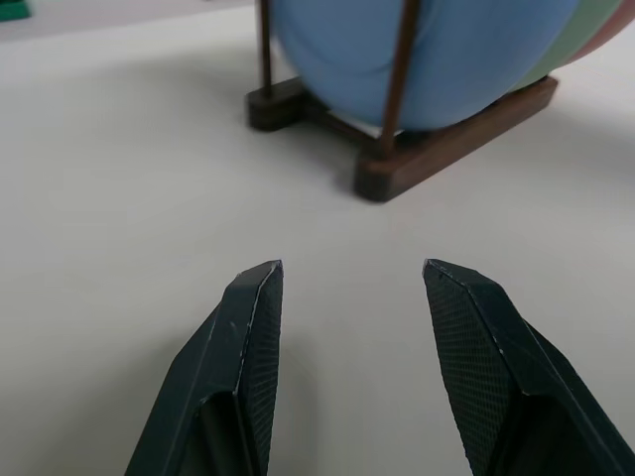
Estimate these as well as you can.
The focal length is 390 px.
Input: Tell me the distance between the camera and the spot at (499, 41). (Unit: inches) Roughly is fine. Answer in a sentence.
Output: That's 6 inches.
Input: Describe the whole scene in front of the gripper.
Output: Two dark gripper fingers with ridged inner faces are open above a plain pale surface, with nothing between them. Beyond them, a brown rack holds round, plate-like items in blue, green and a reddish tone. A small piece of something green shows at the top left corner.
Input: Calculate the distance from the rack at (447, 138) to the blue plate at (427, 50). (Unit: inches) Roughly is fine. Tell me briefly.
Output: roughly 3 inches
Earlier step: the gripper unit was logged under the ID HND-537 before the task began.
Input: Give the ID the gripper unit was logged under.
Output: HND-537
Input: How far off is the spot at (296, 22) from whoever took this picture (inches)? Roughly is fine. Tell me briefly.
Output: Maybe 8 inches.
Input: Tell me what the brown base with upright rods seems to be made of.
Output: It seems to be made of dark wood.
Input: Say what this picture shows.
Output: The picture shows an open two-fingered gripper over a pale tabletop, facing a brown rack of colored, plate-like dishes.
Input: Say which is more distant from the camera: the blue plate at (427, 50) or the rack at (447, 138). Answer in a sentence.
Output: That would be the rack.
